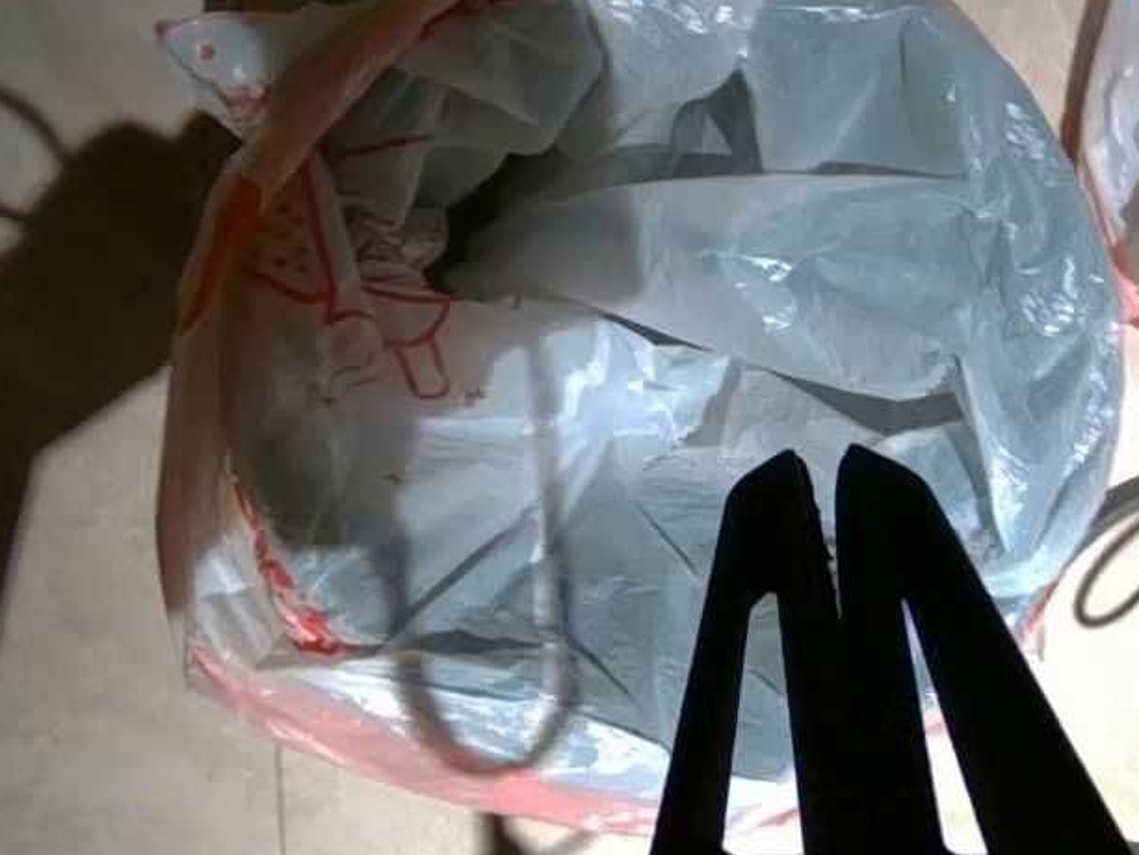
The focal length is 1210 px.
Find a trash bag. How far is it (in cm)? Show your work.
Position in the image: (647, 216)
Edge pixels: (174, 364), (1118, 368)
Span in pixels = √((1118 - 174)² + (368 - 364)²) = 944 px
Actual span ≈ 26.2 cm
Depth = focal length × actual span / span in pixels = 1210 × 26.2 / 944 = 33.6 cm
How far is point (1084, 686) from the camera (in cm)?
70.7
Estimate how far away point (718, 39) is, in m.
0.32
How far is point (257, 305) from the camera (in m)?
0.32
